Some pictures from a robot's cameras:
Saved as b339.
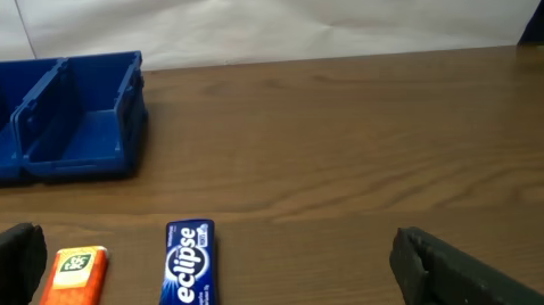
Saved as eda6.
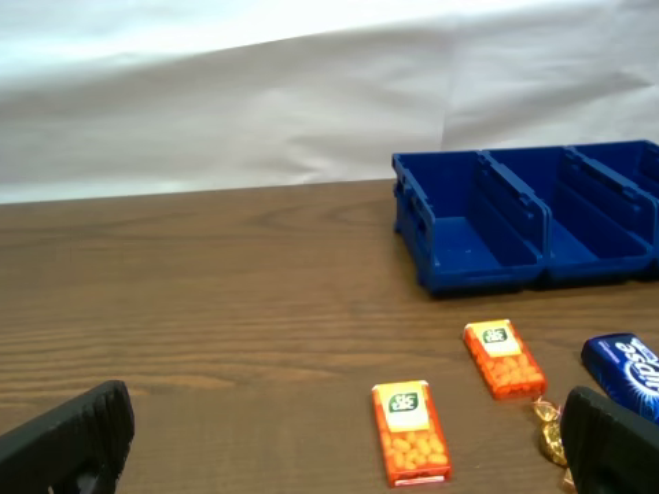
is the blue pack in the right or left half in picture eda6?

Right

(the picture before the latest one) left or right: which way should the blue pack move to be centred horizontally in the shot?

Right

